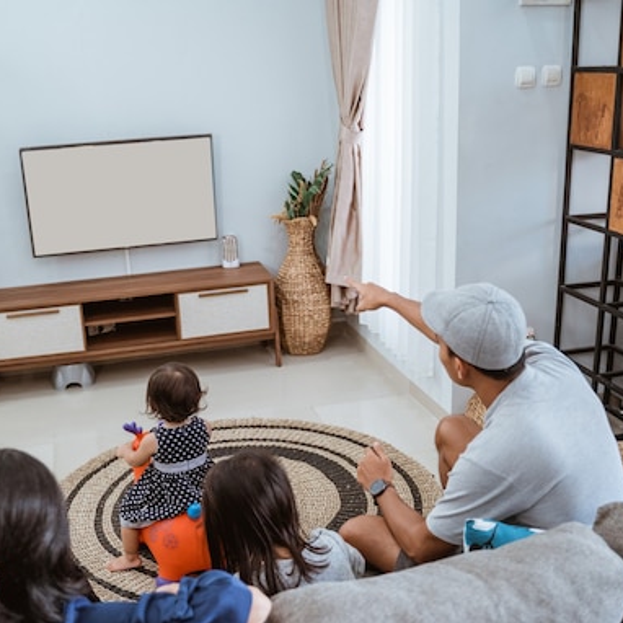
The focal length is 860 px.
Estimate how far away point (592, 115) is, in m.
3.414
